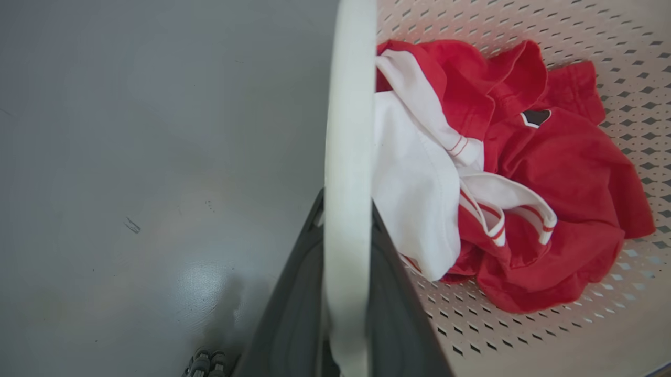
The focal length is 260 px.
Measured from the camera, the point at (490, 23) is 16.6 centimeters away.
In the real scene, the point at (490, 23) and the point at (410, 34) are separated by 5.6 centimeters, point to point.
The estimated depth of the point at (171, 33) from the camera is 31.6 centimeters.
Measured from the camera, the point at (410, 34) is 16.3 centimeters away.
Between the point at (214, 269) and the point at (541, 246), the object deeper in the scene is the point at (214, 269).
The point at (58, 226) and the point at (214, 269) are 19.8 centimeters apart.
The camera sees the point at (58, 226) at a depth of 30.5 centimeters.
